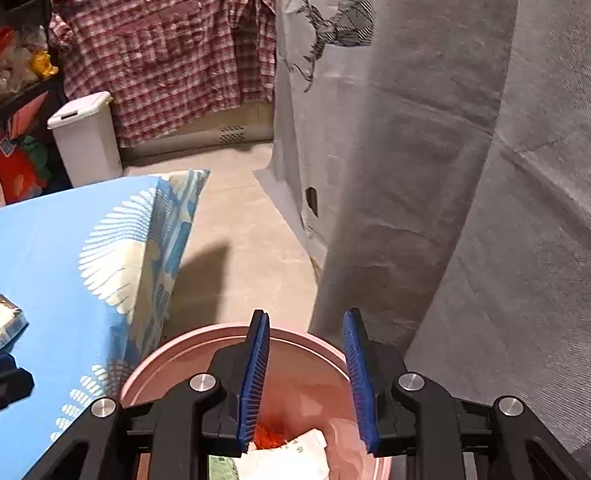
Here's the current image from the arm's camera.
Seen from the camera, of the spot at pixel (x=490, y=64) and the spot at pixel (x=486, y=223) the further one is the spot at pixel (x=486, y=223).
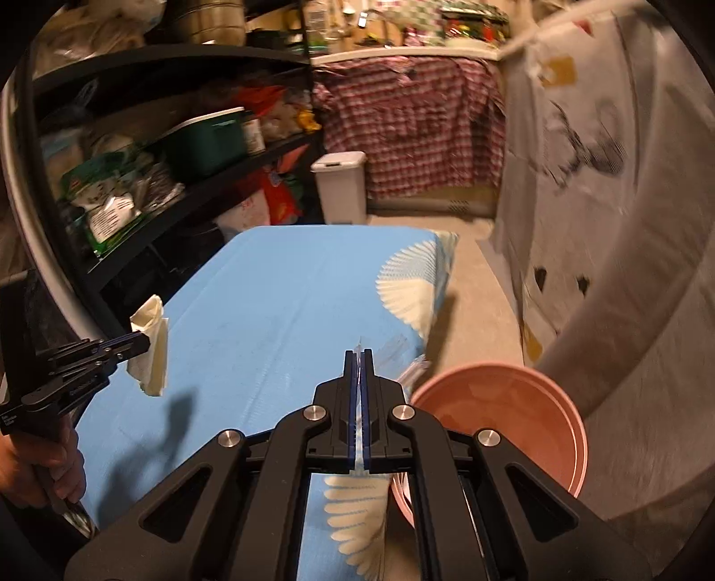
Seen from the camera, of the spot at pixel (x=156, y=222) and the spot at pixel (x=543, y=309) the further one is the spot at pixel (x=543, y=309).
